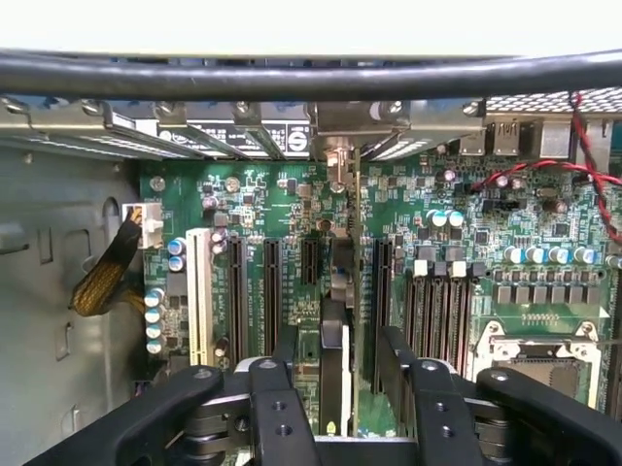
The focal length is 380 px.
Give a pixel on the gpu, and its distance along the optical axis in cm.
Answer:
(332, 369), 14.6 cm

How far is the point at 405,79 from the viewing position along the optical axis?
0.216 ft

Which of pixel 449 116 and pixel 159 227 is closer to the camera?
pixel 449 116

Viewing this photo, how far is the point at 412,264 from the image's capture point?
21.9 cm

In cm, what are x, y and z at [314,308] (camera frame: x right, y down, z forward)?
(0.2, 4.1, 22.2)

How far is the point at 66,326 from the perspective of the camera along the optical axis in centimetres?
16.5

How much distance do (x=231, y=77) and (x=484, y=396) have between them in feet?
0.327

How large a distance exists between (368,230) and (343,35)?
0.162 meters

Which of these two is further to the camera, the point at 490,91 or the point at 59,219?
the point at 59,219

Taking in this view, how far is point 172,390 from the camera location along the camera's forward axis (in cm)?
9.4

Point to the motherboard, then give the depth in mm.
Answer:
(263, 194), 215 mm

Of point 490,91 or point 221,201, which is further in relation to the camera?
point 221,201

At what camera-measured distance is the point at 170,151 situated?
17.2 centimetres

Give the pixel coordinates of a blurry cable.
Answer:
(311, 77)

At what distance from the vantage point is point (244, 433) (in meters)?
0.100

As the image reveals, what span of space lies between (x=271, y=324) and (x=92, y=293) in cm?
9.7

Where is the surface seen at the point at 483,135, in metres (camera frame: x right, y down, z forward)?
(0.089, -0.053, 0.195)

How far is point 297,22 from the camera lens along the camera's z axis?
0.196ft

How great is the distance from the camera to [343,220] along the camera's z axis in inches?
8.54

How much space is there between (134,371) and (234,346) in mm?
64
